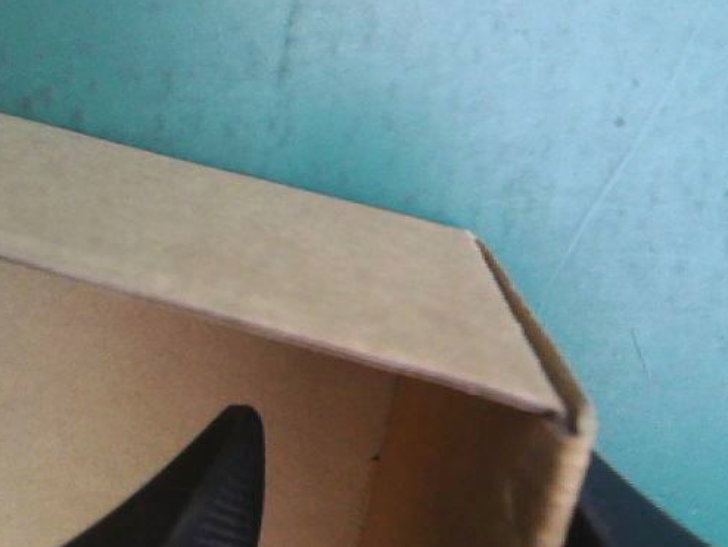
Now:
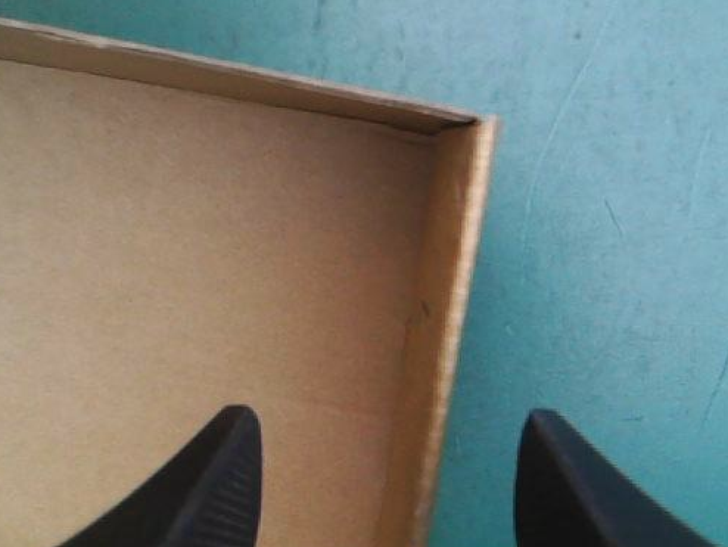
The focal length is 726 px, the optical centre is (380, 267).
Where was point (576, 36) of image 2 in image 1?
[618, 122]
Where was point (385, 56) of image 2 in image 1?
[369, 123]
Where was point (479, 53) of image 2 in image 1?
[492, 132]
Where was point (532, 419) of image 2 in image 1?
on the gripper
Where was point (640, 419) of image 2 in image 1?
out of view
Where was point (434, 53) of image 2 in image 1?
[433, 126]
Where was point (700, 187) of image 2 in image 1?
out of view
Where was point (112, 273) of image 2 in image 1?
out of view
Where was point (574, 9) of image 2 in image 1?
[618, 88]
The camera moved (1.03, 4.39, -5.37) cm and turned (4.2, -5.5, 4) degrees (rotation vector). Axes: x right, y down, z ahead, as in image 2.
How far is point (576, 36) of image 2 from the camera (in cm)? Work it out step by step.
Same point in image 1: (618, 122)
Lens distortion: small
Corrected for the turn = (618, 122) rotated by (-4.2, 5.5, -4) degrees = (685, 153)
Shift in y = 153 − 36 = 117 px
Pixels from centre = 153 − 267 = -114 px
Depth = (focal length × move down − pixels from centre × move ahead) ÷ shift = (726 × 4.39 − (-114) × (-5.37)) ÷ 117 = (3187.14 − 612.18) ÷ 117 = 2574.96 ÷ 117 = 22.0 cm
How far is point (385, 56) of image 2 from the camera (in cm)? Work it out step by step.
Same point in image 1: (369, 123)
Lens distortion: small
Corrected for the turn = (369, 123) rotated by (-4.2, 5.5, -4) degrees = (430, 176)
Shift in y = 176 − 56 = 120 px
Pixels from centre = 176 − 267 = -91 px
Depth = (focal length × move down − pixels from centre × move ahead) ÷ shift = (726 × 4.39 − (-91) × (-5.37)) ÷ 120 = (3187.14 − 488.67) ÷ 120 = 2698.47 ÷ 120 = 22.5 cm
